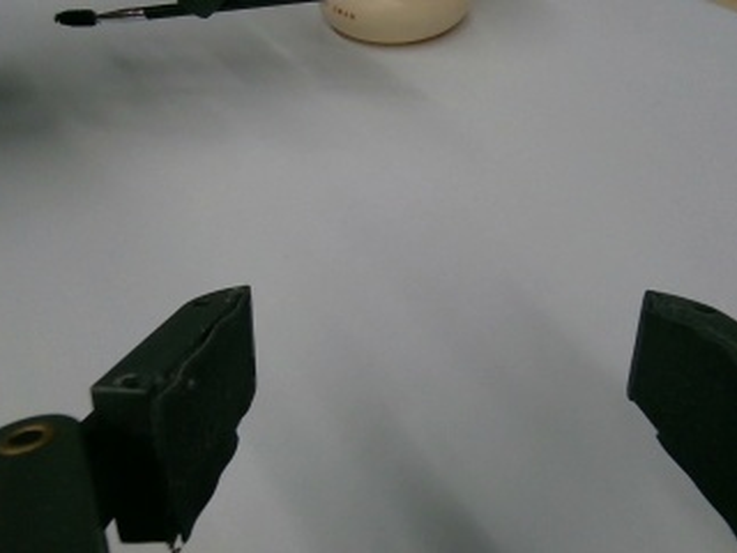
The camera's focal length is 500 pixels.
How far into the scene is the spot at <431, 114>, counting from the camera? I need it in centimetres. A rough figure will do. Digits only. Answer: 27
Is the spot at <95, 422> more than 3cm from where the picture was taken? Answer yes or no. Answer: Yes
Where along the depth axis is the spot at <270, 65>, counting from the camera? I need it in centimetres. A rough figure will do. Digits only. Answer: 32
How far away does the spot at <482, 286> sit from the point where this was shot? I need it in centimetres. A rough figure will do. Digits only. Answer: 20
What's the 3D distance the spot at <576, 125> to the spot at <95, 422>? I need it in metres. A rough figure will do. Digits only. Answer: 0.26
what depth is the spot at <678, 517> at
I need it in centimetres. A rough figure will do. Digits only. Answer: 14
